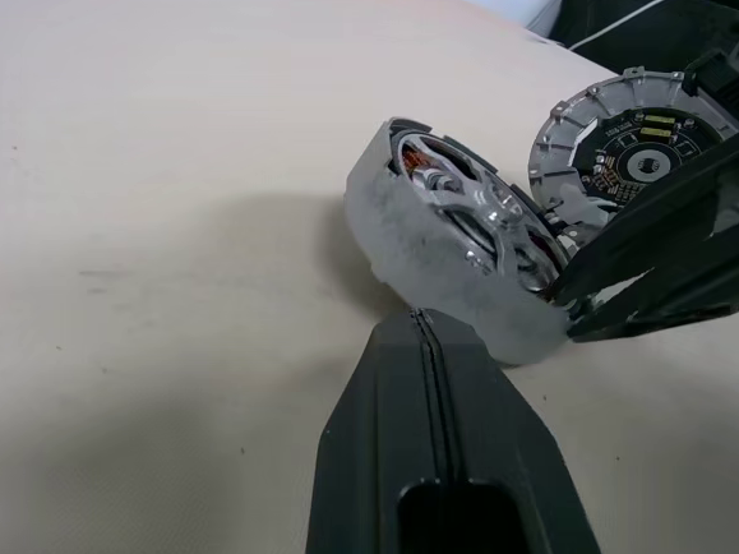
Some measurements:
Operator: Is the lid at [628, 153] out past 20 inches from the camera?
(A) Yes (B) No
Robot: (B) No
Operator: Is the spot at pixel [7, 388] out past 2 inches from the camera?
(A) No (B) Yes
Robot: (B) Yes
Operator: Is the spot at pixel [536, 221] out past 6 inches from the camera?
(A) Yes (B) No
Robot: (A) Yes
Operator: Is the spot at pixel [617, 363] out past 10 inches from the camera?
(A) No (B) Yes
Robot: (A) No
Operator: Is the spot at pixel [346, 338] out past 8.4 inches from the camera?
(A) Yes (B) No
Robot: (B) No
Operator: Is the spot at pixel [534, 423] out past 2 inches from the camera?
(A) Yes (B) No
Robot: (A) Yes
